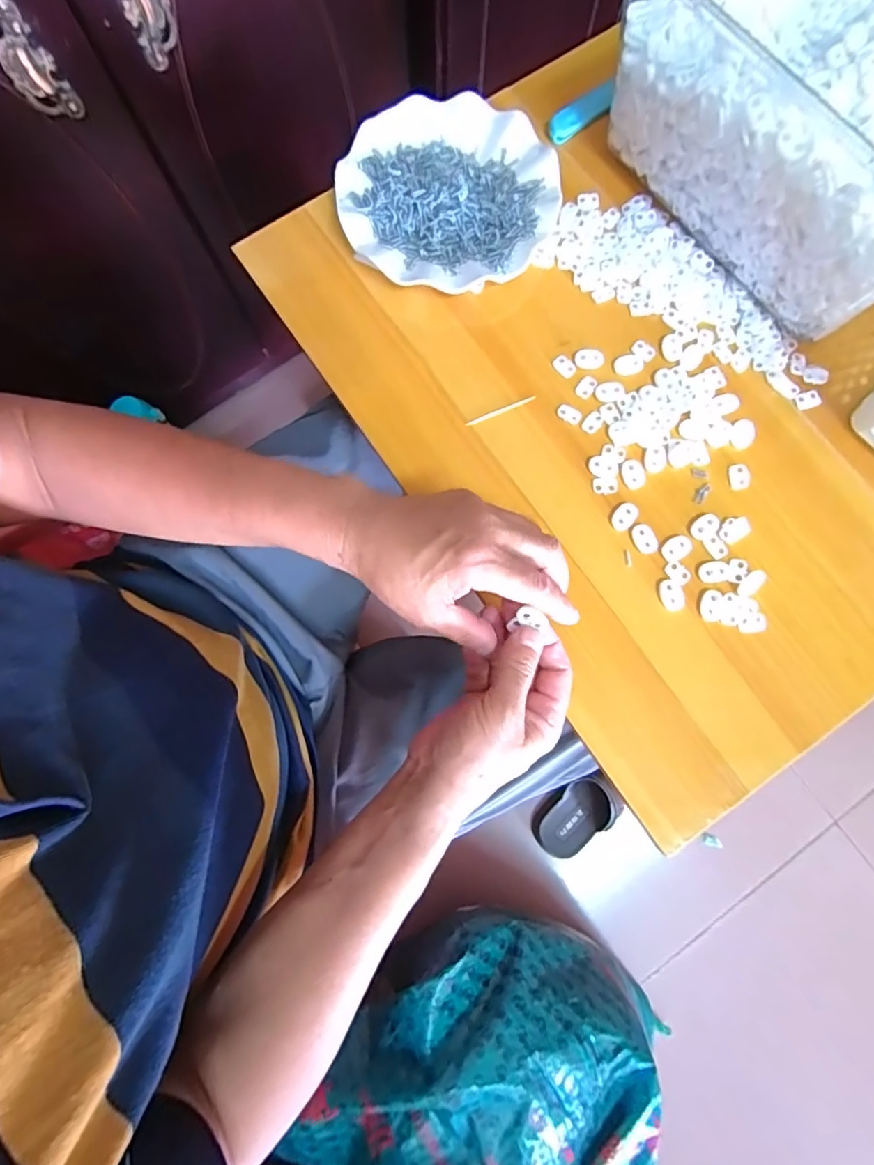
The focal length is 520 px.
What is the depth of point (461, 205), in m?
0.43
